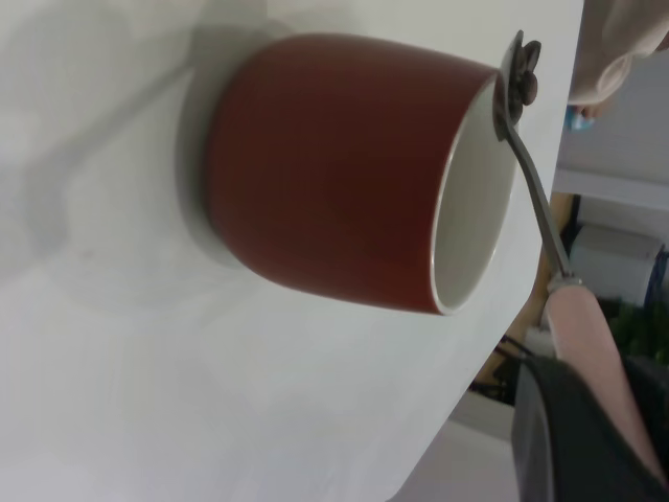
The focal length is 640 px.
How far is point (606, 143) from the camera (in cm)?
143.5
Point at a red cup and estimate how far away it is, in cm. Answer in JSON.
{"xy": [359, 177], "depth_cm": 18.8}
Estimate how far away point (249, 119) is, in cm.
20.5
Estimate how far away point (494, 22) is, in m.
0.456
